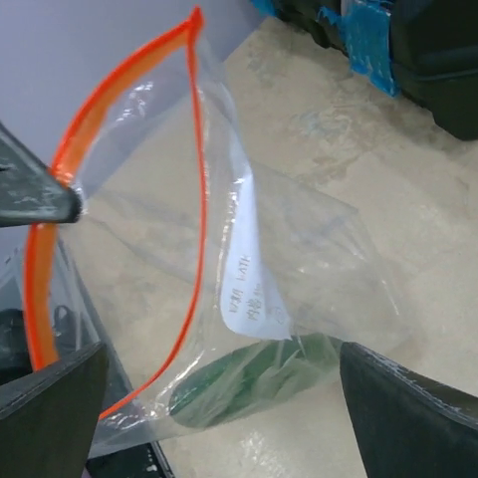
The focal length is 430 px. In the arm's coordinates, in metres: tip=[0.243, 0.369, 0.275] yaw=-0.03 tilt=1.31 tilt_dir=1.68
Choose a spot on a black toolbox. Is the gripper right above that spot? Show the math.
Black toolbox: at (475, 52)
Going straight down, the gripper lands at: (379, 435)
Offset right in the image ≈ 0.139 m
Offset up in the image ≈ 0.230 m
Image right, in the arm's axes = (cos(yaw), sin(yaw)) = (cos(-0.03), sin(-0.03)) = (1.000, -0.030)
Image up, in the arm's axes = (-sin(yaw), cos(yaw)) = (0.030, 1.000)
Move = offset right × image right + offset up × image up = 0.139 × (1.000, -0.030) + 0.230 × (0.030, 1.000) = (0.146, 0.226) m
Goal = tip + move = (0.243, 0.369) + (0.146, 0.226) = (0.389, 0.595) m
Distance to move = √(0.146² + 0.226²) = 0.269 m
Lined up (within 0.02 m)? 0.269 ≥ 0.02, so no
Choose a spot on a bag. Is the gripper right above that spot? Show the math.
Bag: at (185, 246)
Going straight down, the gripper lands at: (379, 435)
Offset right in the image ≈ -0.189 m
Offset up in the image ≈ 0.229 m
Image right, in the arm's axes = (cos(yaw), sin(yaw)) = (cos(-0.03), sin(-0.03)) = (1.000, -0.030)
Image up, in the arm's axes = (-sin(yaw), cos(yaw)) = (0.030, 1.000)
Move = offset right × image right + offset up × image up = -0.189 × (1.000, -0.030) + 0.229 × (0.030, 1.000) = (-0.182, 0.235) m
Goal = tip + move = (0.243, 0.369) + (-0.182, 0.235) = (0.061, 0.604) m
Distance to move = √((-0.182)² + 0.235²) = 0.297 m
Lined up (within 0.02 m)? 0.297 ≥ 0.02, so no
